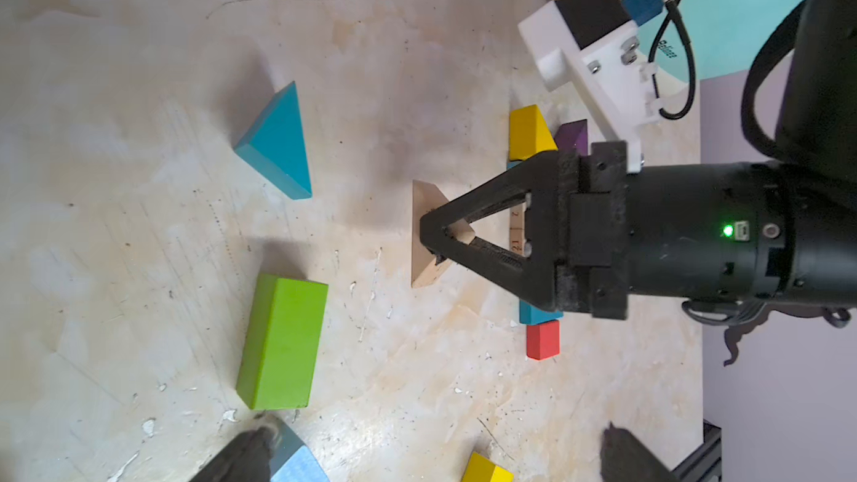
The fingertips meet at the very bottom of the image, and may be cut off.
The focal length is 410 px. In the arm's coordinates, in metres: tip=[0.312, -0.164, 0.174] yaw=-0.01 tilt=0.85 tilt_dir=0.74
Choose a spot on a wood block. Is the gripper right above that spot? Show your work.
Wood block: pixel (274, 381)
Going straight down, the gripper lands at: (234, 340)
Gap right in the image ≈ 0.011 m
Gap up in the image ≈ -0.017 m
Image right, in the arm's axes = (cos(yaw), sin(yaw)) = (cos(-0.01), sin(-0.01)) = (1.000, -0.010)
Image up, in the arm's axes = (-sin(yaw), cos(yaw)) = (0.010, 1.000)
Move = gap right * image right + gap up * image up = 0.011 * (1.000, -0.010) + (-0.017) * (0.010, 1.000) = (0.011, -0.017) m
Goal = tip + move = (0.312, -0.164) + (0.011, -0.017) = (0.323, -0.181) m
Length of the move = sqrt(0.011^2 + (-0.017)^2) = 0.02025 m
Lined up (within 0.02 m)? 0.02025 >= 0.02, so no
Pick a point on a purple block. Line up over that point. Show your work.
Purple block: pixel (569, 130)
Going straight down, the gripper lands at: (234, 340)
Gap right in the image ≈ 0.297 m
Gap up in the image ≈ 0.153 m
Image right, in the arm's axes = (cos(yaw), sin(yaw)) = (cos(-0.01), sin(-0.01)) = (1.000, -0.010)
Image up, in the arm's axes = (-sin(yaw), cos(yaw)) = (0.010, 1.000)
Move = gap right * image right + gap up * image up = 0.297 * (1.000, -0.010) + 0.153 * (0.010, 1.000) = (0.299, 0.150) m
Goal = tip + move = (0.312, -0.164) + (0.299, 0.150) = (0.611, -0.014) m
Length of the move = sqrt(0.299^2 + 0.150^2) = 0.335 m
Lined up already (within 0.02 m)? 0.335 >= 0.02, so no
